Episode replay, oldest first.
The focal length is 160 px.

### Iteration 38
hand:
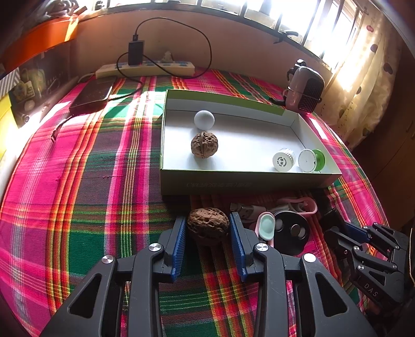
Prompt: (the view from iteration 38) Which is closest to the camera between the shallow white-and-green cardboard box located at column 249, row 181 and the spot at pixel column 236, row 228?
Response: The spot at pixel column 236, row 228


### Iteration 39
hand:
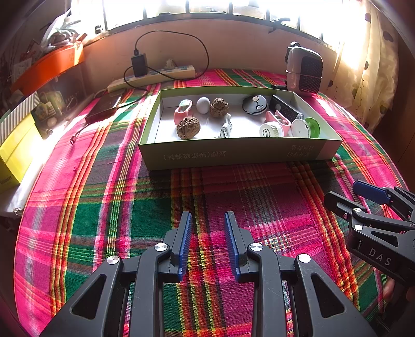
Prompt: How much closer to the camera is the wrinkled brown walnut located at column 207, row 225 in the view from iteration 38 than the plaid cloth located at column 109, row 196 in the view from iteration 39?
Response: 39 mm

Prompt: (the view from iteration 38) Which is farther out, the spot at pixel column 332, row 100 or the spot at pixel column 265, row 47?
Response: The spot at pixel column 332, row 100

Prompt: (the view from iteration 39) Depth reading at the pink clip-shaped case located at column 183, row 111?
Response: Roughly 209 mm

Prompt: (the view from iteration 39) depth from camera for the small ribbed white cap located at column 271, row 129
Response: Roughly 168 mm

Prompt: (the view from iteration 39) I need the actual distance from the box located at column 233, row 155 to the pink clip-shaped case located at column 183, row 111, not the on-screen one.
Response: Roughly 107 mm

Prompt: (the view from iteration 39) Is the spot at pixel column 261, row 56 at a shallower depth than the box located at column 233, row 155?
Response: Nope

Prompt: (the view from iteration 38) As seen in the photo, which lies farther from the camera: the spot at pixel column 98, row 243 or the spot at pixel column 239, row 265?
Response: The spot at pixel column 98, row 243

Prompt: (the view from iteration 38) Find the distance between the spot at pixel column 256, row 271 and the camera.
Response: Roughly 65 mm

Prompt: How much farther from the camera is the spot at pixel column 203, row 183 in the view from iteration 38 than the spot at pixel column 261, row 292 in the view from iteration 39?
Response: 83 mm

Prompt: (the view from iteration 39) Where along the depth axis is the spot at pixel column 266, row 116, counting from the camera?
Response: Roughly 222 mm

